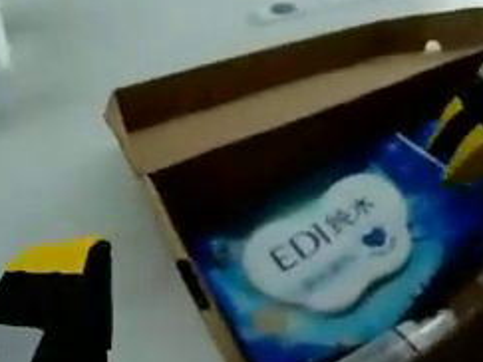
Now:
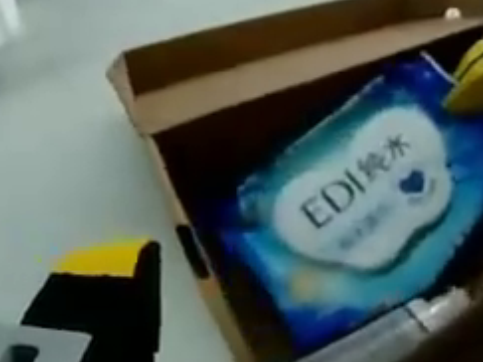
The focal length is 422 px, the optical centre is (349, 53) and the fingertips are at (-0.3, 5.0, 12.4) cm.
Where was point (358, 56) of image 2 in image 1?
[343, 93]
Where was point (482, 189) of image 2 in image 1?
[442, 244]
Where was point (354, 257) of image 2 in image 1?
[316, 300]
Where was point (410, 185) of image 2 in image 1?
[372, 240]
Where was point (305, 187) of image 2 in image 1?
[275, 235]
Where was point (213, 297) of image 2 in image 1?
[216, 327]
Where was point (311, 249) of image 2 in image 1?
[275, 290]
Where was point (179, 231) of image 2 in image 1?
[179, 265]
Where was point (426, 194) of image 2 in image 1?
[387, 248]
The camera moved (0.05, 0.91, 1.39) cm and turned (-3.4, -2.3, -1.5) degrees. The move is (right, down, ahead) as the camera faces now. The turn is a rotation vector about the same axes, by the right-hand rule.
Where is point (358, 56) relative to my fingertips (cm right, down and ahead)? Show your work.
Same point in image 1: (343, 93)
Lens distortion: small
Without the rotation = (343, 93) rotated by (3.4, 2.3, 1.5) degrees = (359, 68)
Shift in y = 68 - 56 = 12 px
Pixels from centre = 68 - 53 = 15 px
Depth = (focal length · move down - pixels from centre · move ahead) / shift = (422 · 0.91 - 15 · 1.39) / 12 = (384.02 - 20.85) / 12 = 363.17 / 12 = 30.3 cm
Right of the camera = (x - centre x) · depth / focal length = (358 - 349) · 30.3 / 422 = 0.6 cm
Down from the camera = (y - centre y) · depth / focal length = (56 - 53) · 30.3 / 422 = 0.2 cm
From the fingertips = (right, down, depth) - fingertips = (0.6, 0.2, 30.3) - (-0.3, 5.0, 12.4) = (0.9, -4.8, 17.9) cm
Between the fingers? no
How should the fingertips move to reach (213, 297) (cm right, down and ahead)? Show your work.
Same point in image 1: (216, 327)
Lens distortion: too large to triangulate
Depth by eye ≈ 13.5 cm
Right of the camera ≈ -5.2 cm
Down from the camera ≈ 9.2 cm
From the fingertips = (right, down, depth) - fingertips = (-5.2, 9.2, 13.5) - (-0.3, 5.0, 12.4) = (-4.9, 4.2, 1.1) cm
Between the fingers? no
